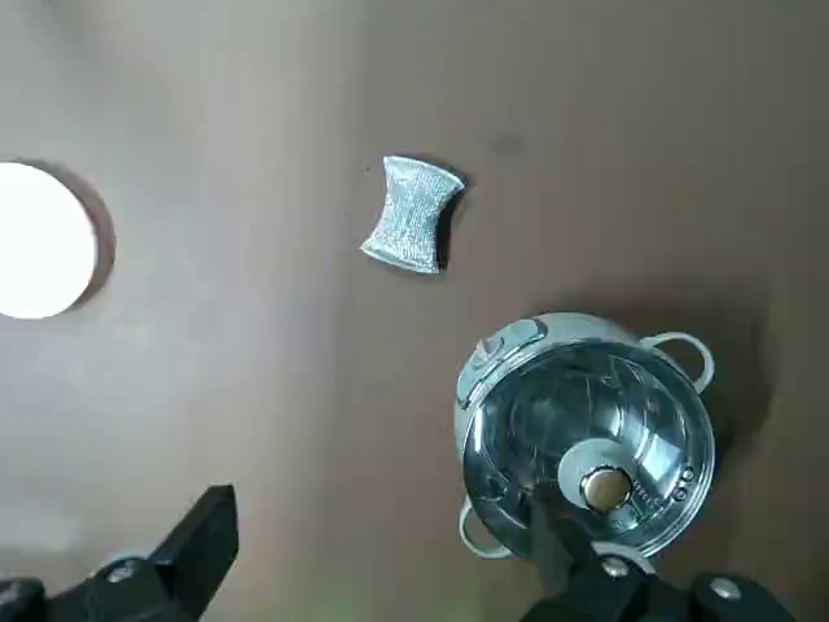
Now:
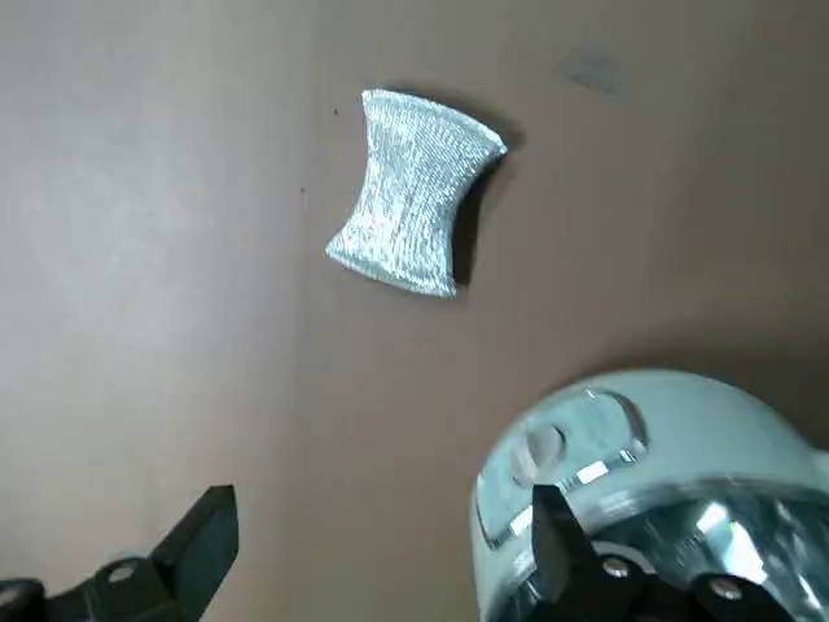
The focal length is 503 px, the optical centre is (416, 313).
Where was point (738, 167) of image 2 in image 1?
[596, 194]
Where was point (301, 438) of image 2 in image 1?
[339, 379]
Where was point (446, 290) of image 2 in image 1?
[434, 270]
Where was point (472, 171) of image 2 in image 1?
[445, 198]
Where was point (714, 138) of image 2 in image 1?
[580, 178]
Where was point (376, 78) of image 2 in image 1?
[390, 150]
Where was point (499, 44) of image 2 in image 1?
[458, 131]
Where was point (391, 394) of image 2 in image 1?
[400, 343]
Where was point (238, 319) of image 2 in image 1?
[303, 295]
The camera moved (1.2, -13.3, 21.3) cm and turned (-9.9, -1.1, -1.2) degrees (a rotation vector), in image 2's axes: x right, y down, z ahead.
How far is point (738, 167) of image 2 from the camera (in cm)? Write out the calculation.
In image 1: (596, 194)
Lens distortion: small
Without the rotation = (596, 194) rotated by (9.9, 1.1, 1.2) degrees = (621, 100)
Shift in x = 621 − 738 = -117 px
Pixels from centre = 621 − 416 = 205 px
Depth = (focal length × move right − pixels from centre × move ahead) / shift = (503 × 1.2 − 205 × 21.3) / (-117) = (603.6 − 4366.5) / (-117) = -3762.9 / (-117) = 32.2 cm
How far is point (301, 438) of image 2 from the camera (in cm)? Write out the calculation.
In image 1: (339, 379)
Lens distortion: small
Without the rotation = (339, 379) rotated by (9.9, 1.1, 1.2) degrees = (349, 290)
Shift in y = 290 − 438 = -148 px
Pixels from centre = 290 − 313 = -23 px
Depth = (focal length × move down − pixels from centre × move ahead) / shift = (503 × (-13.3) − (-23) × 21.3) / (-148) = (-6689.9 − (-489.9)) / (-148) = -6200 / (-148) = 41.9 cm
